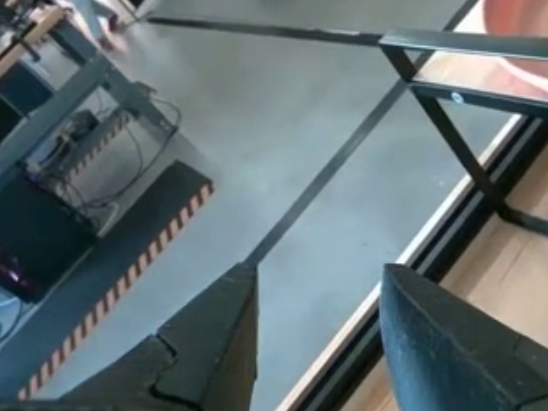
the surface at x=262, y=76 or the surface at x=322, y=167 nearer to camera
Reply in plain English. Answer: Between the surface at x=322, y=167 and the surface at x=262, y=76, the nearer to the camera turns out to be the surface at x=322, y=167.
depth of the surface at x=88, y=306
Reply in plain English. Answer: The range from the camera to the surface at x=88, y=306 is 2.51 m.
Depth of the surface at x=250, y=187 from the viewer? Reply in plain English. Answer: The camera depth at the surface at x=250, y=187 is 2.34 m.
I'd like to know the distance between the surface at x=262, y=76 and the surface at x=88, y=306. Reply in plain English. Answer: The vector from the surface at x=262, y=76 to the surface at x=88, y=306 has a length of 1.41 m.
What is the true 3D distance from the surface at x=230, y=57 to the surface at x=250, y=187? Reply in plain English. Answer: The distance of the surface at x=230, y=57 from the surface at x=250, y=187 is about 1.32 m.
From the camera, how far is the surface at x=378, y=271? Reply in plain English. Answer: The z-distance from the camera to the surface at x=378, y=271 is 1.63 m.
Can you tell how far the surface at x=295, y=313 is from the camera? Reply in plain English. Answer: The estimated depth of the surface at x=295, y=313 from the camera is 1.73 m.
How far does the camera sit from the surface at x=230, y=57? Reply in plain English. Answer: The surface at x=230, y=57 lies at roughly 3.37 m from the camera.
